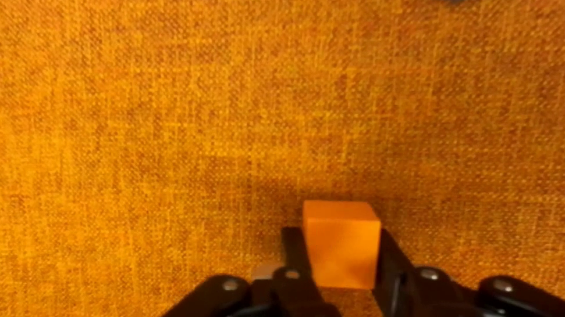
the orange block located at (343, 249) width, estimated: 25 millimetres
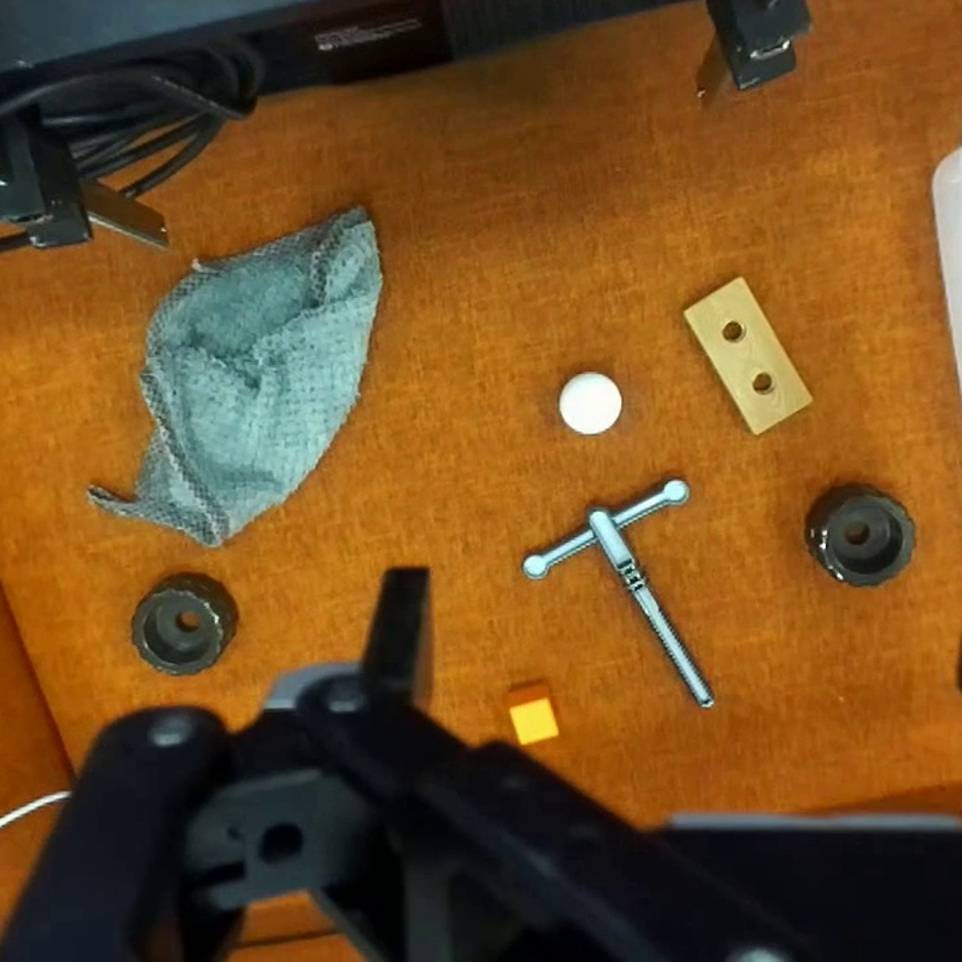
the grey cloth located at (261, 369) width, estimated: 128 millimetres
